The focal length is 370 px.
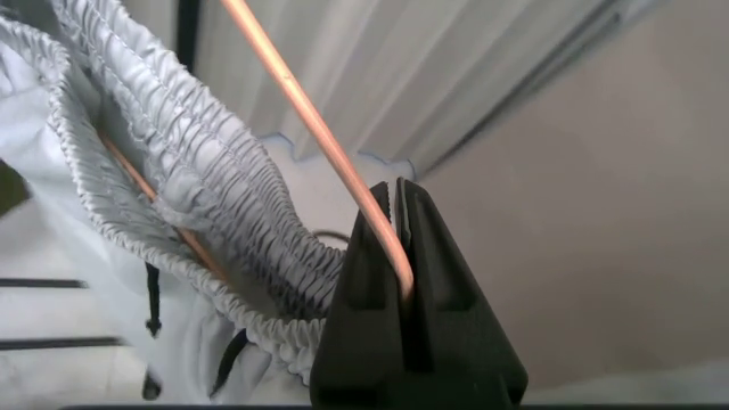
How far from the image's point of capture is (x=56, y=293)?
2.925 ft

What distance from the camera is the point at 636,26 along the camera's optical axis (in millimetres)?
881

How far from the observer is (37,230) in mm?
934

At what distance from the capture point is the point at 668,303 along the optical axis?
0.765m

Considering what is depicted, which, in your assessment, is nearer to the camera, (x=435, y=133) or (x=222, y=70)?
(x=222, y=70)

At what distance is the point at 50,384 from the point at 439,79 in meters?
1.360

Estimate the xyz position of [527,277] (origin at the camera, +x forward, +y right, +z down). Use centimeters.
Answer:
(104.2, 47.7, 20.7)

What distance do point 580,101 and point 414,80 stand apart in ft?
1.687

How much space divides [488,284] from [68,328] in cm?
114.3

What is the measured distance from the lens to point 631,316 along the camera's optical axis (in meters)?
0.819

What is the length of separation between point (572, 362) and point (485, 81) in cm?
92.9

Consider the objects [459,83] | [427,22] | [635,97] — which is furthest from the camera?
[459,83]

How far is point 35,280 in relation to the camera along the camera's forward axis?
2.897ft

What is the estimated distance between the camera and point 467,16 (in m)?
1.061

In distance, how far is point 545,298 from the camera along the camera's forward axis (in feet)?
3.261

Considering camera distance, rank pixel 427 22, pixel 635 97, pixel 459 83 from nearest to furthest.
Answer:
pixel 635 97 → pixel 427 22 → pixel 459 83

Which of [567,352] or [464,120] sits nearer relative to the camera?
[567,352]

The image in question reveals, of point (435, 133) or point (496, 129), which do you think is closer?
point (496, 129)

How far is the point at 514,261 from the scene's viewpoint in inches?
42.79

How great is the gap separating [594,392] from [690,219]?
1.496 ft

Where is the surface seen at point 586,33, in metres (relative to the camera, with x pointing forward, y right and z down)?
(1.076, 0.671, -0.512)

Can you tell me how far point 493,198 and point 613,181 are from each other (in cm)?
35.1

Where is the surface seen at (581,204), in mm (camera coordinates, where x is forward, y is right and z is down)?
(943, 572, -2)
